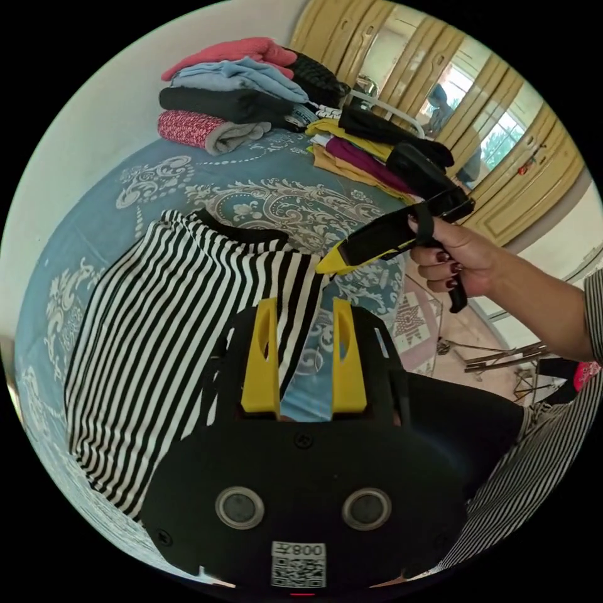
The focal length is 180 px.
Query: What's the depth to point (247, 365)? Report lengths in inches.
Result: Around 3.1 in.
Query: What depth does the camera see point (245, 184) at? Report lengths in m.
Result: Around 0.285 m.
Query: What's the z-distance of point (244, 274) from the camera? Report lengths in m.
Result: Around 0.216 m.
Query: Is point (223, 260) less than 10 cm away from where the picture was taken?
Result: No.
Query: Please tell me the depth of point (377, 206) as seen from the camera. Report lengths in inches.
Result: Around 13.5 in.
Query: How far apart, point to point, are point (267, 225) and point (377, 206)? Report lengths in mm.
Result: Around 258 mm.
